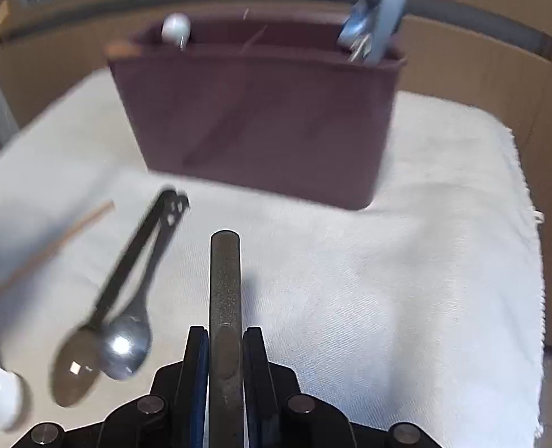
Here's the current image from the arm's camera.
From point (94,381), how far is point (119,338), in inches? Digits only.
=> 1.1
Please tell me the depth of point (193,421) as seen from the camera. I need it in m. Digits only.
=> 0.073
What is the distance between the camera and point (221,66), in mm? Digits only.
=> 172
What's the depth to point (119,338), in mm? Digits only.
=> 163
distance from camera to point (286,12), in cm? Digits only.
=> 21.3
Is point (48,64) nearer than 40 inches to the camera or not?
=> yep
